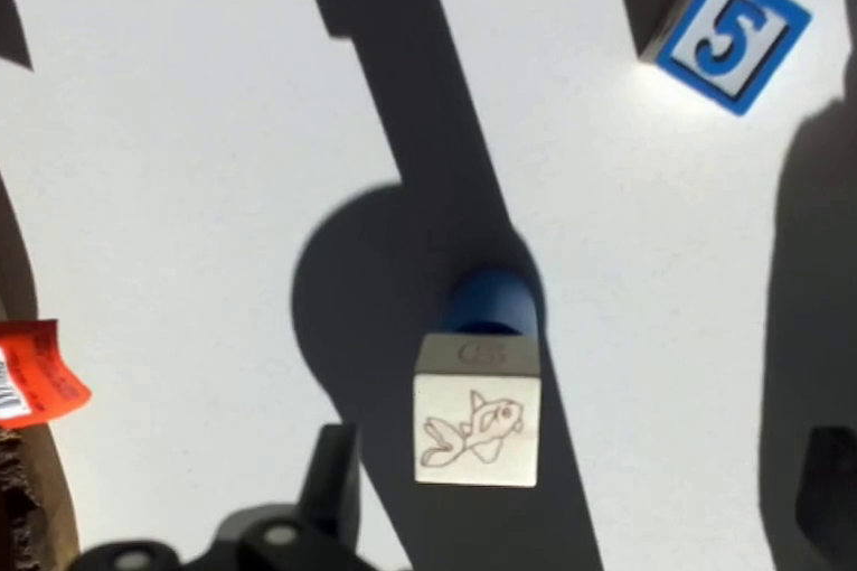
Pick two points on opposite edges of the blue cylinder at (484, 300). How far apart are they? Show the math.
True size ≈ 2.7 cm
Endpoints: (449, 297), (535, 305)
Apparent size = √((535 − 449)² + (305 − 297)²) = 86 px
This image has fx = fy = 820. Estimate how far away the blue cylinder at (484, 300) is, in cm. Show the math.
Distance = focal length × true size ÷ apparent size = 820 × 2.7 ÷ 86 = 25.7 cm
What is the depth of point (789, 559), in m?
0.306
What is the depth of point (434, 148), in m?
0.263
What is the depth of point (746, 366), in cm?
28.0
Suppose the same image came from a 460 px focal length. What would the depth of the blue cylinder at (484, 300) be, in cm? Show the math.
Distance = focal length × true size ÷ apparent size = 460 × 2.7 ÷ 86 = 14.4 cm
